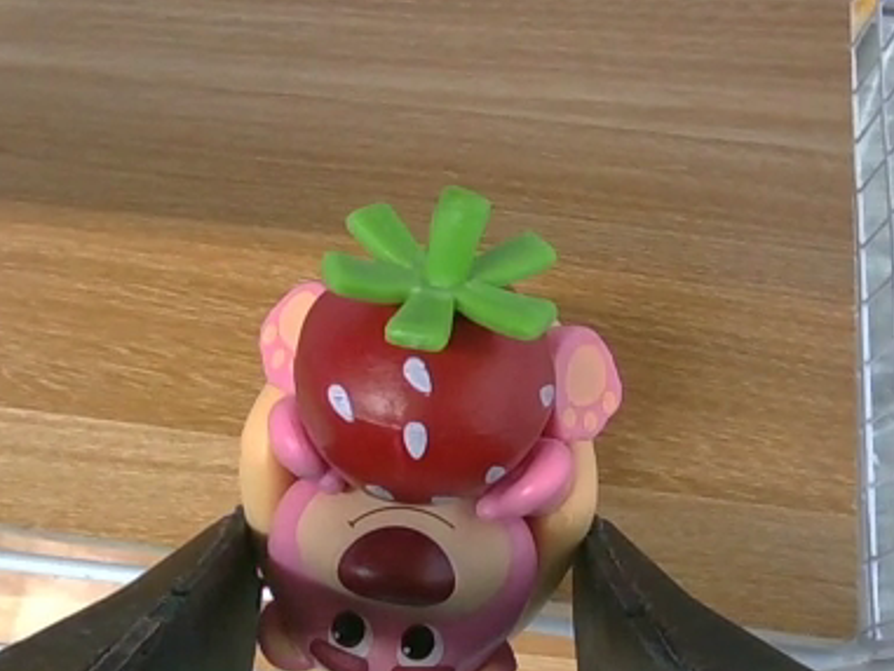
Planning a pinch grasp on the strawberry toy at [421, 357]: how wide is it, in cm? Around 3.2 centimeters, I'd say.
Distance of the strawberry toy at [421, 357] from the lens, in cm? Estimated at 11.0 centimeters.
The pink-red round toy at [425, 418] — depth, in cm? 11.1 centimeters from the camera.
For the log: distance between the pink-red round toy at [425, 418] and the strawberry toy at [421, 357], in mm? They're about 7 millimeters apart.
